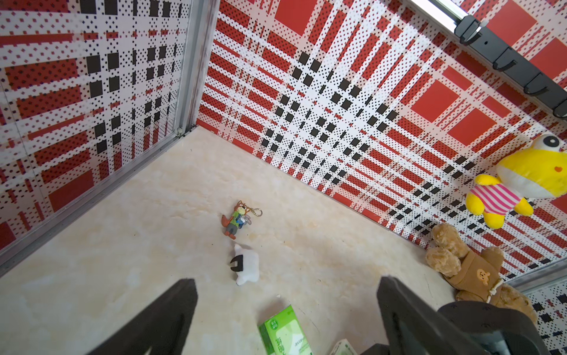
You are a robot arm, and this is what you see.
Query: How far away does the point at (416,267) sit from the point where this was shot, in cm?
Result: Around 58.8 centimetres
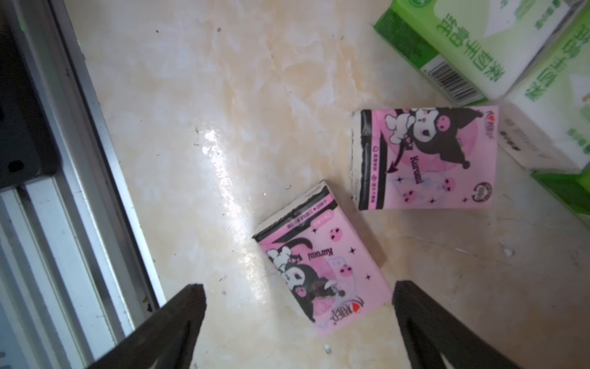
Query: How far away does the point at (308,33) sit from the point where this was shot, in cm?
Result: Around 13.3 centimetres
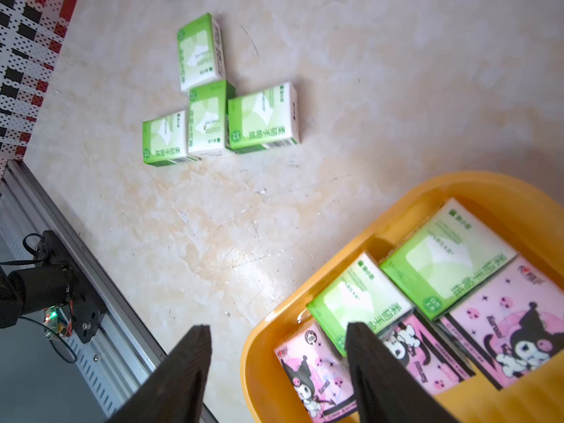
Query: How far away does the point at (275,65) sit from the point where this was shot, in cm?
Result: Around 26.8 centimetres
